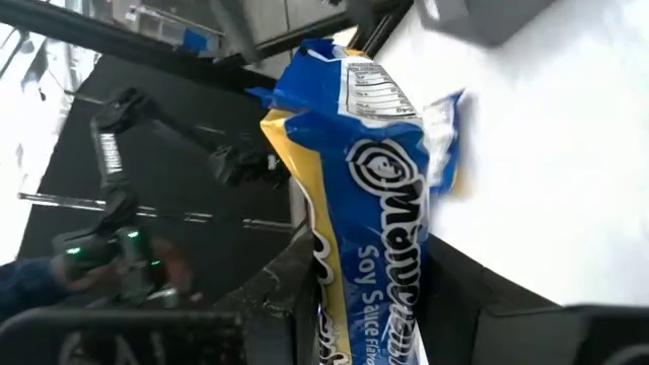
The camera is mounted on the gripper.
Q1. How far does the packet located at [380, 193] sit from the spot at pixel [177, 27]?
A1. 4.81 metres

Q2. Give the depth of the packet located at [380, 193] relative to the camera.
A2. 0.07 metres

Q3. Which is closest to the camera between the spot at pixel [177, 27] and the spot at pixel [177, 155]?
A3. the spot at pixel [177, 155]

Q4. How far into the scene is the spot at pixel [171, 86], counting from the camera?
A4. 2.80 metres

